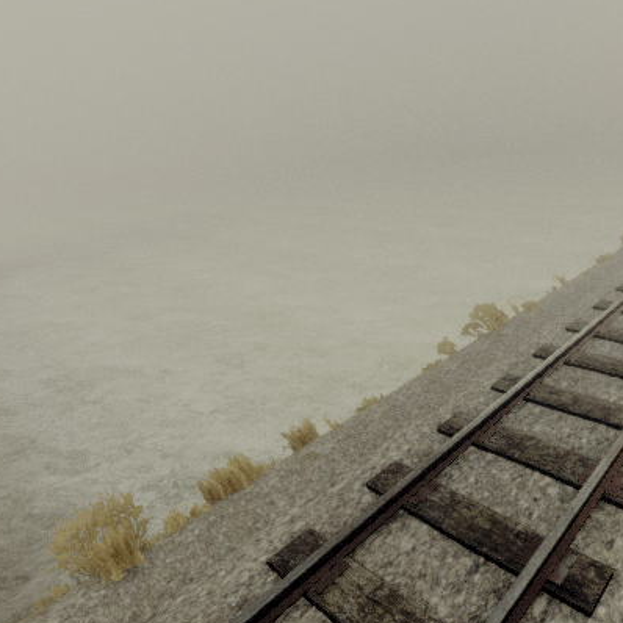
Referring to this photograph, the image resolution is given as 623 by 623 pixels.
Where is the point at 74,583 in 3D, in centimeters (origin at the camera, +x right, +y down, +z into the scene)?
(-272, 311, 639)

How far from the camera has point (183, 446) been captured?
351 inches

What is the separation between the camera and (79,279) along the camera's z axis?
21195mm

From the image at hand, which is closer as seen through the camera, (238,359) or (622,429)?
(622,429)

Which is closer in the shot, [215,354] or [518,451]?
[518,451]

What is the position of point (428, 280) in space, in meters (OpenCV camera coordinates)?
(4.17, -1.13, 17.45)

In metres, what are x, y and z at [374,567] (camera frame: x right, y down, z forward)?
(0.62, 2.39, 4.92)

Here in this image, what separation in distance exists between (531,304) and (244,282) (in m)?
10.9

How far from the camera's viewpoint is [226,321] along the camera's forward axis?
14895 millimetres

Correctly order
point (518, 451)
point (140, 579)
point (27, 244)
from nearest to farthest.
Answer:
point (140, 579) → point (518, 451) → point (27, 244)

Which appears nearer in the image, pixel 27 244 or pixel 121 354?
pixel 121 354

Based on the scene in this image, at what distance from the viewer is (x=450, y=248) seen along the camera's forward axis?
21.8 metres

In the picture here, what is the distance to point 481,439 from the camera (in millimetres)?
6409

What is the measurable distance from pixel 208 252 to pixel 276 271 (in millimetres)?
5482

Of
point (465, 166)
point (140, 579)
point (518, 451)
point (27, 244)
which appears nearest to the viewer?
point (140, 579)

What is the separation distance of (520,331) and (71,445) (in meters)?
8.57

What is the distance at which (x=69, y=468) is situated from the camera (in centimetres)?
860

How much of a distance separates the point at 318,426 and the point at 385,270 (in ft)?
36.3

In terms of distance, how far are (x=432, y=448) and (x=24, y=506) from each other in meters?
5.87

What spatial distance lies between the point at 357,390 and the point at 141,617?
235 inches
